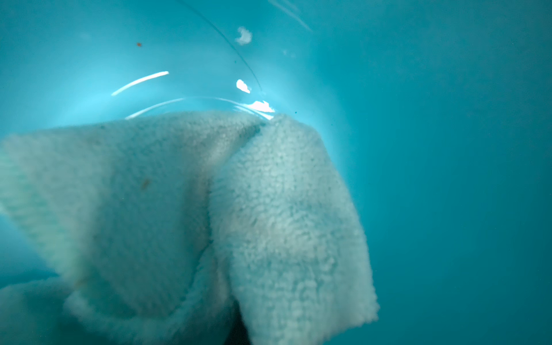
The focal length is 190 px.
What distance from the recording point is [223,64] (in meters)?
0.100

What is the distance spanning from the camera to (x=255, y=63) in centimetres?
10.1

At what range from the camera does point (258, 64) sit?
0.334 ft
